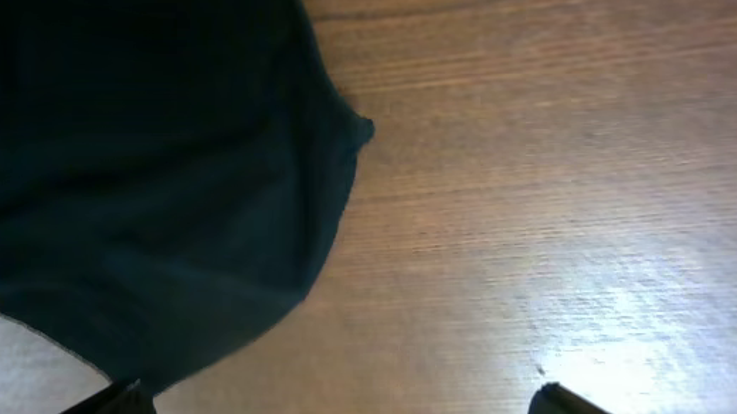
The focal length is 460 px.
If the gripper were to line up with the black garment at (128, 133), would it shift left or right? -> left
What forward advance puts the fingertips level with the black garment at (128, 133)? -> 12.7 cm
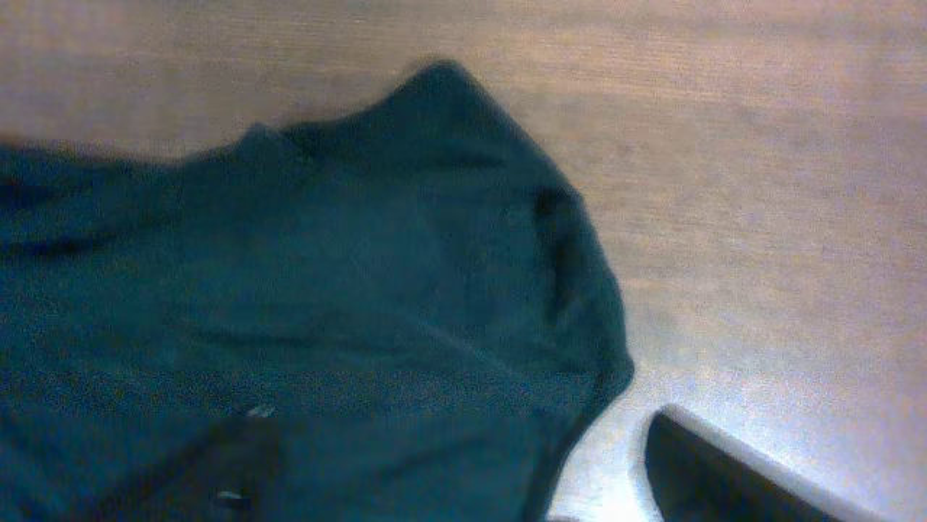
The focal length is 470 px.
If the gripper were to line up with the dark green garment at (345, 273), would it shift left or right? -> left
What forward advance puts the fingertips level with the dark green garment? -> 14.4 cm
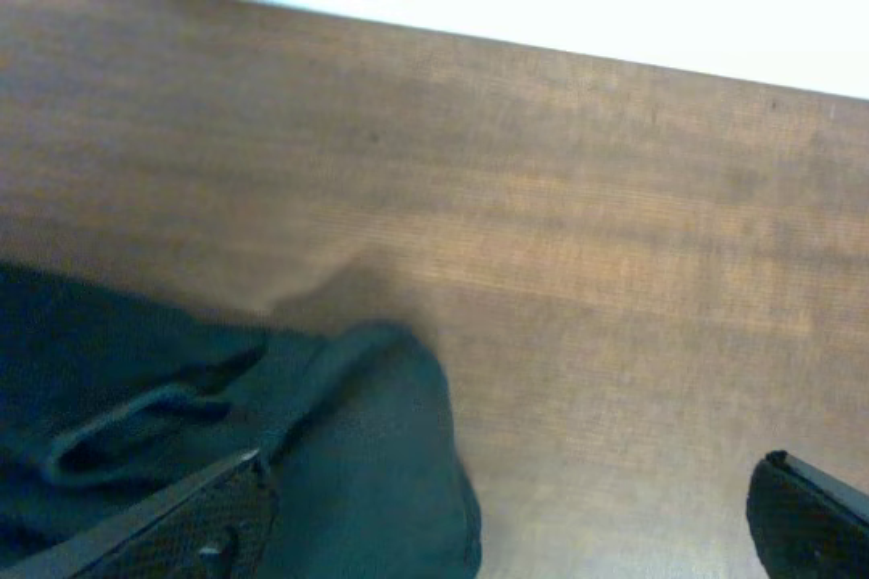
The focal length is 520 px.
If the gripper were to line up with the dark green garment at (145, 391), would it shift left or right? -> left
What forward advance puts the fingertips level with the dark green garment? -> 12.6 cm
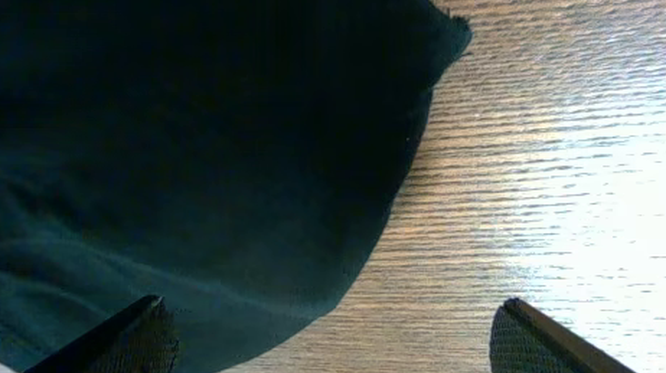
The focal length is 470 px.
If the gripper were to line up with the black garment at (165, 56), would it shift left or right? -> left
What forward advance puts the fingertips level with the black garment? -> 4.3 cm
